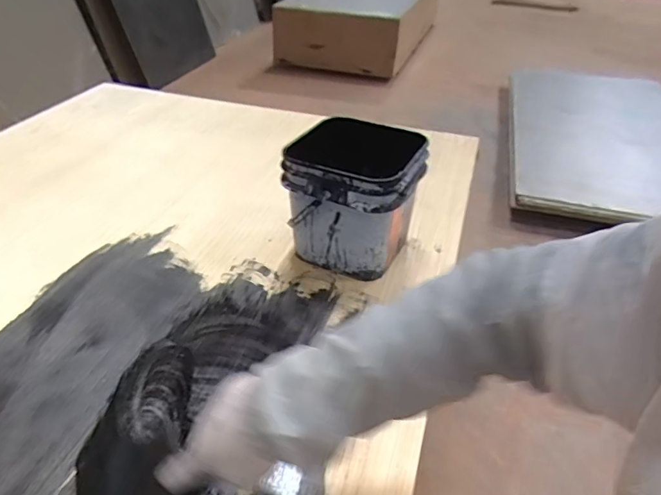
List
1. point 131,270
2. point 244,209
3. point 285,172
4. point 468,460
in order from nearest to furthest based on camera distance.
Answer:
point 285,172 → point 131,270 → point 244,209 → point 468,460

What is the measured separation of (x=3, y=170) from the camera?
1.063m

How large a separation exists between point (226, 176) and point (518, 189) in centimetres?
194.3

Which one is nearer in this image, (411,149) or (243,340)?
(243,340)

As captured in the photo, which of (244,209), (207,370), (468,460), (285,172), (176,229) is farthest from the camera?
(468,460)

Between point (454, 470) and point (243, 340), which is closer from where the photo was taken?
point (243, 340)

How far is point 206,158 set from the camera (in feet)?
3.755

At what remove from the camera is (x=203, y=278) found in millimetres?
816

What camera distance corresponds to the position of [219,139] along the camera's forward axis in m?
1.218

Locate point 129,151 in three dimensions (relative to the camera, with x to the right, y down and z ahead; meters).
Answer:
(-0.482, -0.232, 1.154)

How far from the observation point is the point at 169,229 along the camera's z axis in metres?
0.916

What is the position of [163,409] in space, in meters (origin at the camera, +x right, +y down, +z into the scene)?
(-0.213, 0.208, 0.614)

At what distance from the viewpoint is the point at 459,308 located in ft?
1.341

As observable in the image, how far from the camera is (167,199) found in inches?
40.73

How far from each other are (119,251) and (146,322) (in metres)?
0.207

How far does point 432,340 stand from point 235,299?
436 mm

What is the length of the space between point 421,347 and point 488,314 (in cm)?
6.3

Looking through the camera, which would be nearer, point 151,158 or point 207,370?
point 207,370

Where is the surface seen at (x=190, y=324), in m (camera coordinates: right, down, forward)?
(-0.214, 0.118, 0.731)

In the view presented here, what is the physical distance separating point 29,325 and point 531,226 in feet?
8.038

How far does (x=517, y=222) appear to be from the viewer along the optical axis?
2.615 m

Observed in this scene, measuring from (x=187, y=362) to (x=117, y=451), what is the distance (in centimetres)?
14.3

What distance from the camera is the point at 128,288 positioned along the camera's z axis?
795 millimetres
